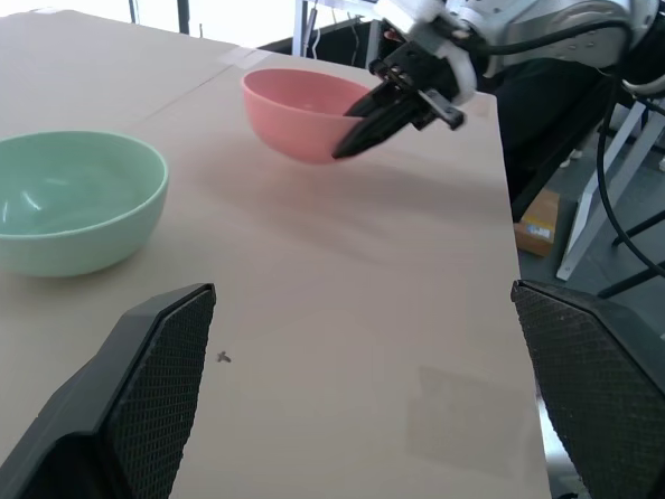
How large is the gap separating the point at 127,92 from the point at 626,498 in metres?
0.582

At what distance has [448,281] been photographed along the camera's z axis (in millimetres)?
321

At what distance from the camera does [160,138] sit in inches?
17.20

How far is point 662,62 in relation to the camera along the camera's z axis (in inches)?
13.41

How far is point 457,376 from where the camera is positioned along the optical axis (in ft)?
0.839

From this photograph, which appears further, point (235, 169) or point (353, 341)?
point (235, 169)

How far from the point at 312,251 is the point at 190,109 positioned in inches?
10.81

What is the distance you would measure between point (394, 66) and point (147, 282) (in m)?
0.242

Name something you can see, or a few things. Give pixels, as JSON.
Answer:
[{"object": "pink bowl", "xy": [293, 110]}]

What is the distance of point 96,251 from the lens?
0.838 feet

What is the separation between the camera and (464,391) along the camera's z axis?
0.815ft

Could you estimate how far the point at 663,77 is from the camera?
348mm

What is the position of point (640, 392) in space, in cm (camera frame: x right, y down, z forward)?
(4.5, 2.1, 6.3)

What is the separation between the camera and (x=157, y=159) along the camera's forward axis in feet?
0.988

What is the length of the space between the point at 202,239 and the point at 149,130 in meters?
0.193

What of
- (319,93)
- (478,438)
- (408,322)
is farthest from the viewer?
(319,93)

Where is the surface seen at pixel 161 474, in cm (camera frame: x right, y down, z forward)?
(-2.8, 3.7, 7.0)

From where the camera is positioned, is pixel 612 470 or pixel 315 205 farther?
pixel 315 205
